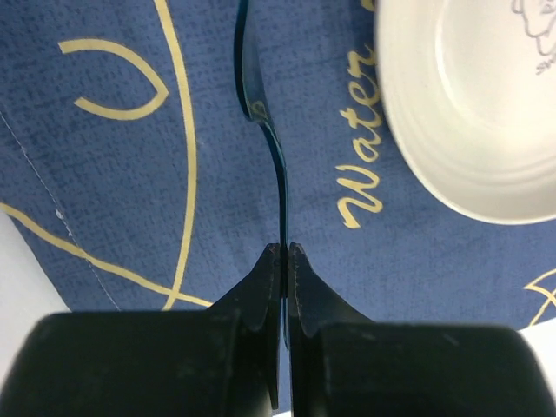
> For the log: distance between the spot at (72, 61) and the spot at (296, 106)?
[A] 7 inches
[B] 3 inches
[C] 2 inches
B
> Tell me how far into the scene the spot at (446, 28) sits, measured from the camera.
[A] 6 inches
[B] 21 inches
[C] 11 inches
A
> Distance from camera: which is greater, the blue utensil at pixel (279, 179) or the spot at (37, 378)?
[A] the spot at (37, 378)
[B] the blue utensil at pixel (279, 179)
B
